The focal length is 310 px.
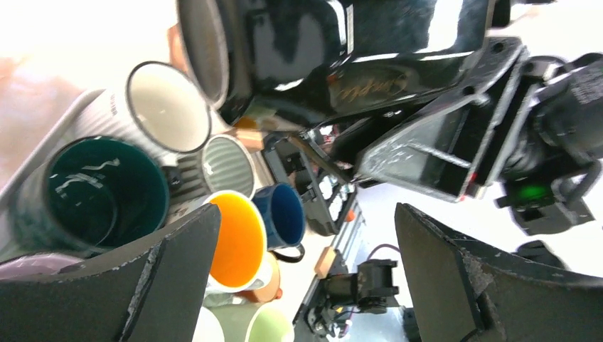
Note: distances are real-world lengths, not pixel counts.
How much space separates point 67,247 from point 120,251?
15.2 cm

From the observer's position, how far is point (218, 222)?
148 mm

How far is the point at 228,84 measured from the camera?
94mm

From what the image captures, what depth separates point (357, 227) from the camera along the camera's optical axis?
0.844 m

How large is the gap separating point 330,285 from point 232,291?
1.269 feet

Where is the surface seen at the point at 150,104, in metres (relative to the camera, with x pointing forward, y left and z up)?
(0.307, 0.157, 0.067)

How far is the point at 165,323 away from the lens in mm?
92

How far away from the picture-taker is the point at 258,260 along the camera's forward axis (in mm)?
293

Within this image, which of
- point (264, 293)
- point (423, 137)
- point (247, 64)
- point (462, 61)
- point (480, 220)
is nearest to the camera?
point (247, 64)

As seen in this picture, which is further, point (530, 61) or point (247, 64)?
point (530, 61)

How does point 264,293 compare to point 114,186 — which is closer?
point 114,186

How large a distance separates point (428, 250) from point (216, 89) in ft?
0.301

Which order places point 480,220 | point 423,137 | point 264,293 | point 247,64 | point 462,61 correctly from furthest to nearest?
point 480,220 → point 264,293 → point 423,137 → point 462,61 → point 247,64

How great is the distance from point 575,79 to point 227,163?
34.3cm

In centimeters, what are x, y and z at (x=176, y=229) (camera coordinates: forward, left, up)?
(10.6, 4.5, -2.0)

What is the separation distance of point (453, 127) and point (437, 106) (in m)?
0.026

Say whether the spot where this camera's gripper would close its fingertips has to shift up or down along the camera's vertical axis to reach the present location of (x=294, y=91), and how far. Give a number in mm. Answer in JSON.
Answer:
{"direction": "up", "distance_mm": 44}

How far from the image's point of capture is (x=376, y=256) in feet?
3.005

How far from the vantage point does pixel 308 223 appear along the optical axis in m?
0.621

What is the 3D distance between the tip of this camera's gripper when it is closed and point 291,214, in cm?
31.1

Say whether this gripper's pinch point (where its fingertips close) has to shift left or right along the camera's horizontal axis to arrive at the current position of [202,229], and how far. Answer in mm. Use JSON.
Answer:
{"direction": "left", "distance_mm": 42}

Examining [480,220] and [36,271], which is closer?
[36,271]

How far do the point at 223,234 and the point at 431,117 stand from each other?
22.5cm

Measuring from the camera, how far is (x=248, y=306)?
329mm

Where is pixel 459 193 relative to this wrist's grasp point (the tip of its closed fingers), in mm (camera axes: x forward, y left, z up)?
(37, -93, 6)

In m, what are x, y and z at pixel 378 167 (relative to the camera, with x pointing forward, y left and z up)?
(0.161, -0.038, 0.002)

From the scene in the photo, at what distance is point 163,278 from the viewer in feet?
0.296
